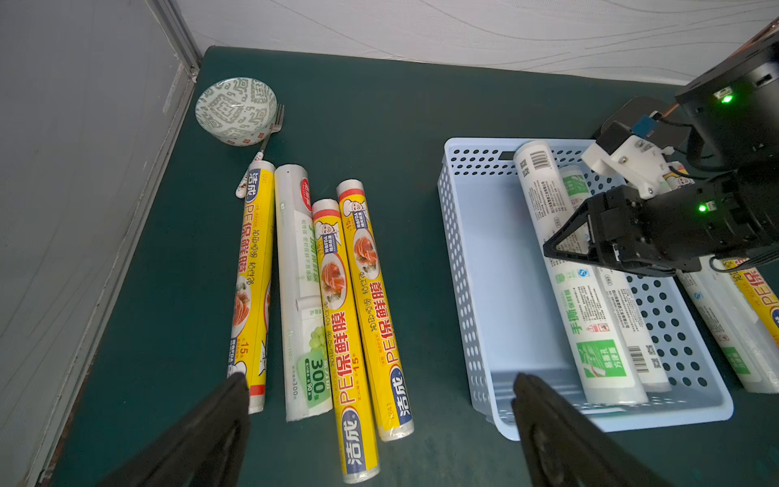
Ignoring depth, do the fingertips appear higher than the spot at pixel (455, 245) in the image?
no
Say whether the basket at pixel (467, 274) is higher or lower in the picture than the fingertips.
higher
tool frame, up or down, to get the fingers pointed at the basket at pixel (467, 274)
down
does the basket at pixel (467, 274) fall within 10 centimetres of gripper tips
no
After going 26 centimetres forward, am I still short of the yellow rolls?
no
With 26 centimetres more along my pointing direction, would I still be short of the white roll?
no
